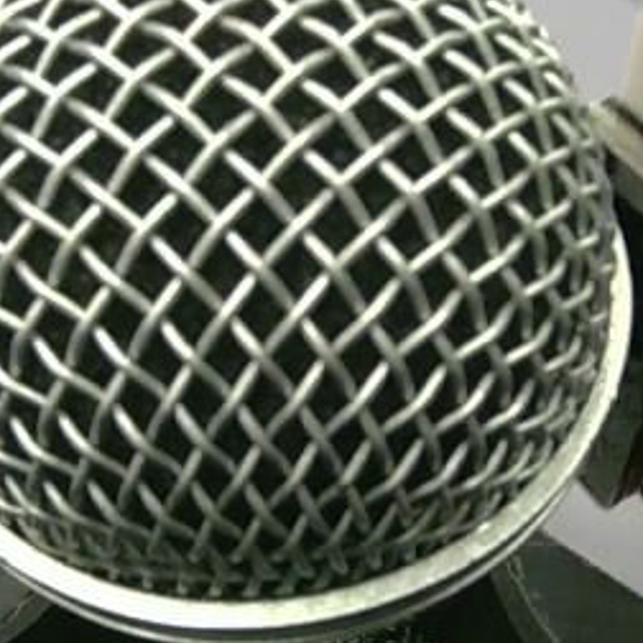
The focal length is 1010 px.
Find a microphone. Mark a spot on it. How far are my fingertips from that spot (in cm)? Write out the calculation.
Where the fingertips would meet: pixel (305, 469), depth: about 14.9 cm
Microphone: pixel (256, 297), depth: about 6.9 cm
Forward = object depth - fingertip depth = 6.9 - 14.9 = -8.0 cm
Right of the fingertips: about -0.1 cm
Down from the fingertips: about -2.1 cm
Straight-line distance = sqrt(forward^2 + right^2 + down^2) = sqrt((-8.0)^2 + (-0.1)^2 + (-2.1)^2) = 8.3 cm
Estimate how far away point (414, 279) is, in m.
0.070
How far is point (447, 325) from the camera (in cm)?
7.2
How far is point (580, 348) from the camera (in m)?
0.081
